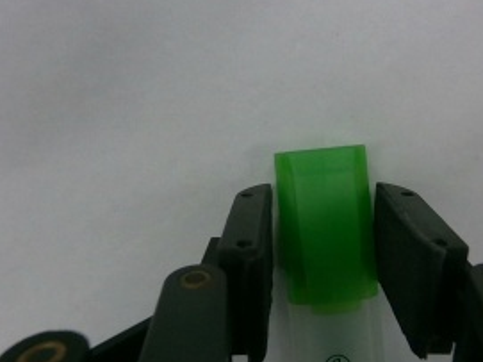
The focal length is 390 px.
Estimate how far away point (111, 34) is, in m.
0.108
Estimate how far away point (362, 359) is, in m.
0.095
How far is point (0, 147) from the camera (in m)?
0.110
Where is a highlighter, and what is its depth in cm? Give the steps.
Pixel: (321, 175)
Edges: (285, 280), (376, 273)
Apparent size = √((376 - 285)² + (280 - 273)²) = 91 px
Real size ≈ 2.2 cm
Distance from the camera = focal length × real size / apparent size = 390 × 2.2 / 91 = 9.4 cm
